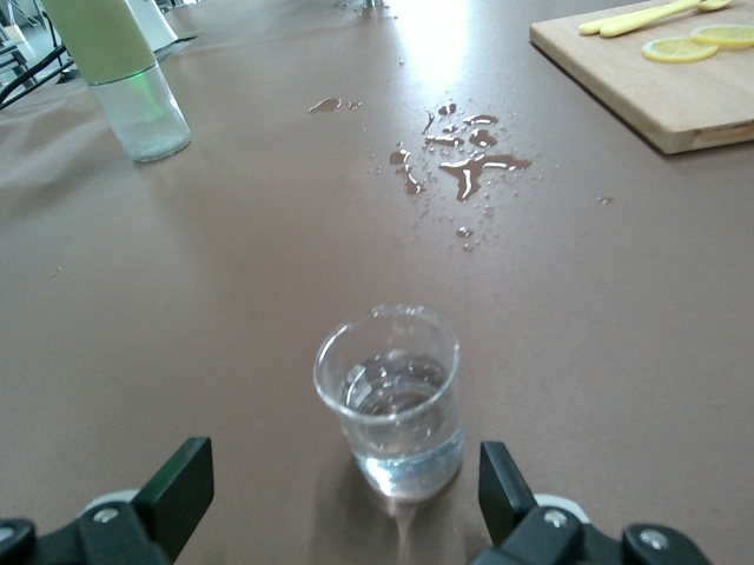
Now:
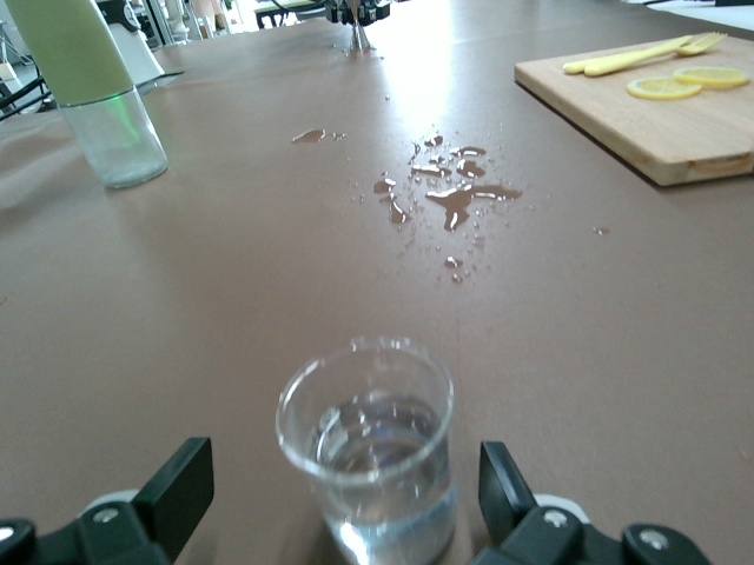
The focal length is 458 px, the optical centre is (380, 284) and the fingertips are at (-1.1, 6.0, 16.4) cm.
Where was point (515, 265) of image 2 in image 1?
[522, 234]
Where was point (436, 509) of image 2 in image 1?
[444, 447]
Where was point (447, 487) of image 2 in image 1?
[453, 431]
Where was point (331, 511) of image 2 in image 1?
[359, 447]
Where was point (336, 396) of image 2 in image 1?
[361, 355]
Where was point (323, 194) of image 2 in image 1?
[341, 166]
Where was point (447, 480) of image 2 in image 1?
[453, 424]
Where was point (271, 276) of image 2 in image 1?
[296, 247]
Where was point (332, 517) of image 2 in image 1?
[360, 452]
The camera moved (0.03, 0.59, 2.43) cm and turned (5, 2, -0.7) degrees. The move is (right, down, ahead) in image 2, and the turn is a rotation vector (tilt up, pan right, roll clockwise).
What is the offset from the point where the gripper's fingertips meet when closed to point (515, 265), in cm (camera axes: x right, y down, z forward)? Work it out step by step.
Match in image 1: (522, 234)
Lens distortion: small
Corrected for the turn = (522, 234) rotated by (-5, -2, 0.7) degrees = (504, 276)
Shift in x = 504 - 515 = -11 px
Pixels from centre = 504 - 380 = 124 px
Depth = (focal length · move right - pixels from centre · move ahead) / shift = (458 · 0.03 - 124 · 2.43) / (-11) = (13.74 - 301.32) / (-11) = -287.58 / (-11) = 26.1 cm
Right of the camera = (x - centre x) · depth / focal length = (515 - 380) · 26.1 / 458 = 7.7 cm
Down from the camera = (y - centre y) · depth / focal length = (265 - 284) · 26.1 / 458 = -1.1 cm
Offset = (right, down, depth) - fingertips = (7.7, -1.1, 26.1) - (-1.1, 6.0, 16.4) = (8.8, -7.1, 9.7) cm
Would the fingertips close on that exact spot? no
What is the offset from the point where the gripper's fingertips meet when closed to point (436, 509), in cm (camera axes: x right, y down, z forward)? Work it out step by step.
Match in image 1: (444, 447)
Lens distortion: small
Corrected for the turn = (444, 447) rotated by (-5, -2, 0.7) degrees = (427, 493)
Shift in y = 493 - 509 = -16 px
Pixels from centre = 493 - 284 = 209 px
Depth = (focal length · move down - pixels from centre · move ahead) / shift = (458 · 0.59 - 209 · 2.43) / (-16) = (270.22 - 507.87) / (-16) = -237.65 / (-16) = 14.9 cm
Right of the camera = (x - centre x) · depth / focal length = (436 - 380) · 14.9 / 458 = 1.8 cm
Down from the camera = (y - centre y) · depth / focal length = (509 - 284) · 14.9 / 458 = 7.3 cm
Offset = (right, down, depth) - fingertips = (1.8, 7.3, 14.9) - (-1.1, 6.0, 16.4) = (2.9, 1.3, -1.5) cm
Would the fingertips close on that exact spot? maybe
